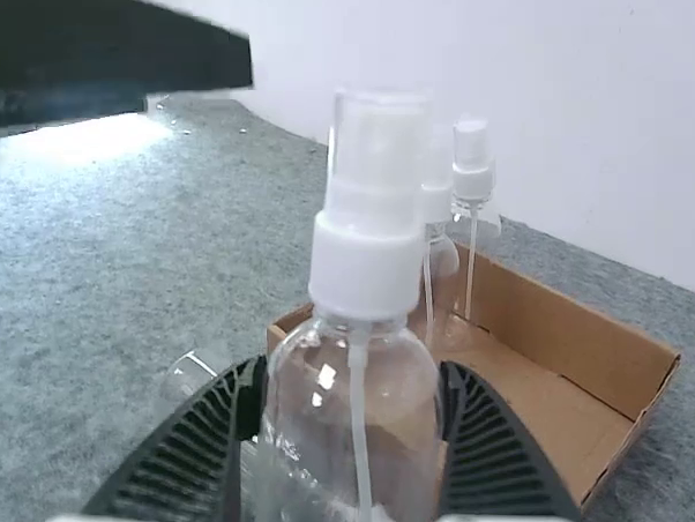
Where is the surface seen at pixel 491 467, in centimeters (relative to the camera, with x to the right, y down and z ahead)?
(2.5, 3.6, 9.0)

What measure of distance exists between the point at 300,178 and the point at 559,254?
0.908 feet

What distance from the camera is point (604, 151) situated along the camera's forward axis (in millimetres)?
476

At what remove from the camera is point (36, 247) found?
39.1 cm

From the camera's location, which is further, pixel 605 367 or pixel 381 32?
pixel 381 32

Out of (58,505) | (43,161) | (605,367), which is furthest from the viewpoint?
(43,161)

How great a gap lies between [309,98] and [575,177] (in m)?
0.351

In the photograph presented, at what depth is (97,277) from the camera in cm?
36.7

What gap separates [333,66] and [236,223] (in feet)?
0.957

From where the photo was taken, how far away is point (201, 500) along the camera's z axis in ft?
0.271

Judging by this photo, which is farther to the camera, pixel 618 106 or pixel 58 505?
pixel 618 106

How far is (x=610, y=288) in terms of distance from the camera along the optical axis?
45.8 centimetres

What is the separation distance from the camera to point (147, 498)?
0.266 feet

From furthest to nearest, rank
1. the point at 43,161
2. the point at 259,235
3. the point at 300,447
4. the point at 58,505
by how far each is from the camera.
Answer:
the point at 43,161, the point at 259,235, the point at 58,505, the point at 300,447

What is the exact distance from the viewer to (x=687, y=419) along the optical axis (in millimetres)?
325

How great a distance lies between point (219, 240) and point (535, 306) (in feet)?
0.803

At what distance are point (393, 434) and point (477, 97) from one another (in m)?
0.488

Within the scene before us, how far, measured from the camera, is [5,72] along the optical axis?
102 mm

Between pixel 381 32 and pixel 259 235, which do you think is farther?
pixel 381 32

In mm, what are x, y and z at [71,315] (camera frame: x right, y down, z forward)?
(-175, 35, 331)

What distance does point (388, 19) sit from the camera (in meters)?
0.565

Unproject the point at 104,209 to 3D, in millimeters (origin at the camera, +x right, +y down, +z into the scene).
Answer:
(-210, -44, 453)

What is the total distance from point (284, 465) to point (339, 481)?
0.044ft
